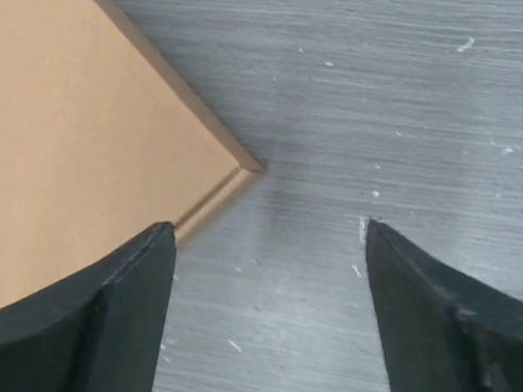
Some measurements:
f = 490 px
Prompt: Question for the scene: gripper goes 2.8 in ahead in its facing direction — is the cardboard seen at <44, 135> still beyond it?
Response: Yes.

